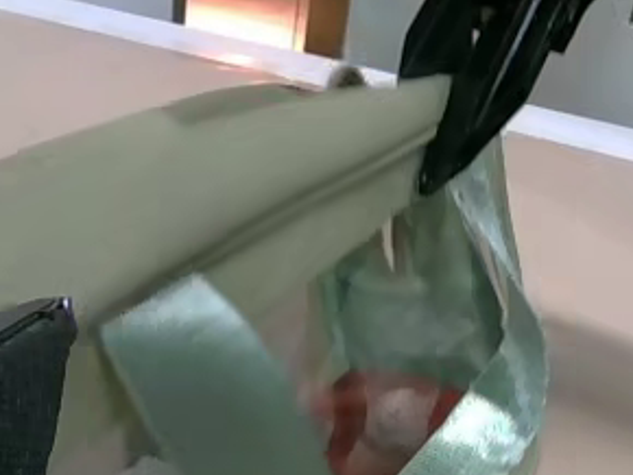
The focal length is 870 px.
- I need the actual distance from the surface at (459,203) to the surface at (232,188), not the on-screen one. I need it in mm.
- 100 mm
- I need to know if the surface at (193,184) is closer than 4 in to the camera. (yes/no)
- No
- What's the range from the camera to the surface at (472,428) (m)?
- 0.248 m
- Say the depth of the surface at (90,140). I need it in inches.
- 7.0 in
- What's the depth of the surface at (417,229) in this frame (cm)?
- 25.9 cm
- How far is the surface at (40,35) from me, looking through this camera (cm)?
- 81.0 cm
